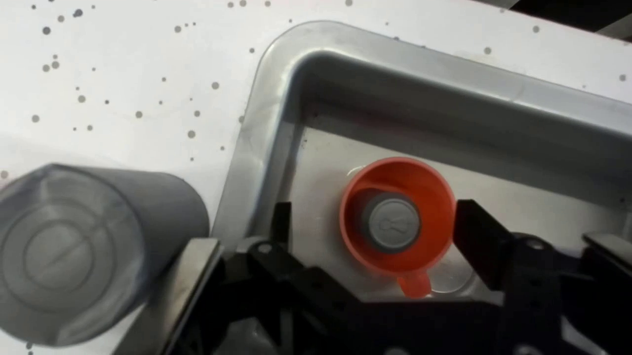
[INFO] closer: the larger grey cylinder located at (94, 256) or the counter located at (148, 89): the larger grey cylinder
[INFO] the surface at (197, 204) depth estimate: 14.4 cm
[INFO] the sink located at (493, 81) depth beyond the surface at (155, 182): 2.5 cm
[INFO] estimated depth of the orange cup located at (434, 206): 17.8 cm
